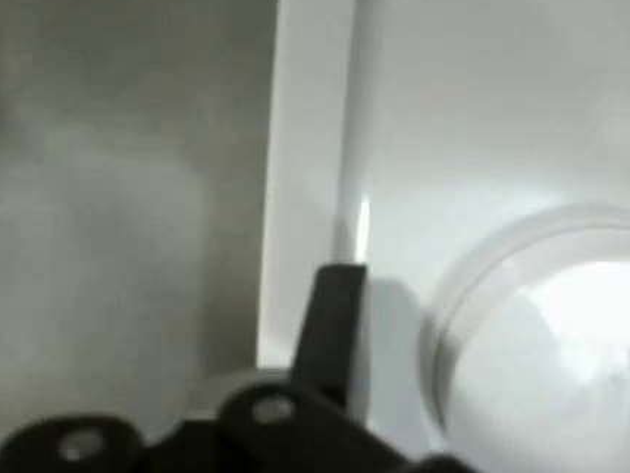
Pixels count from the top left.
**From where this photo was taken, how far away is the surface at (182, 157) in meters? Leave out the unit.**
0.188

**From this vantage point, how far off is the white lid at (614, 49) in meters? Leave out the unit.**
0.149

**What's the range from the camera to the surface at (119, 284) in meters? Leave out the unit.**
0.197

